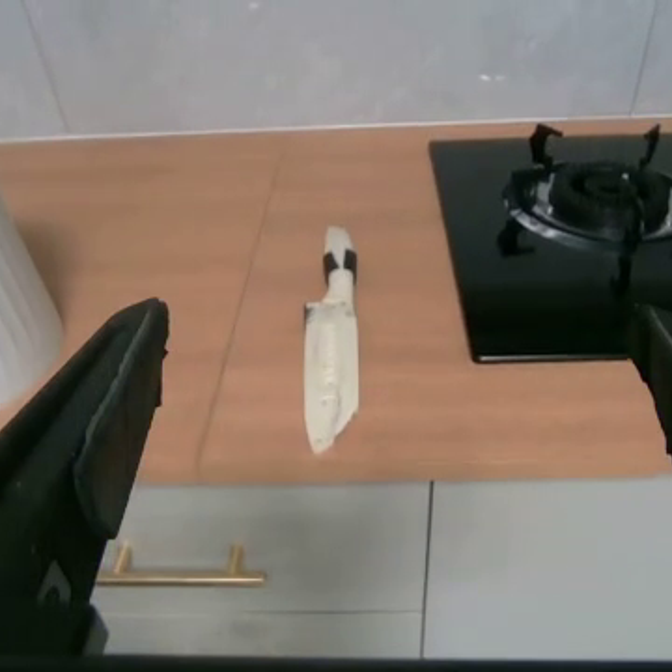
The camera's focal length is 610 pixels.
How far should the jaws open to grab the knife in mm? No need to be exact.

38 millimeters

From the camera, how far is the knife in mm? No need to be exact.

448 millimeters

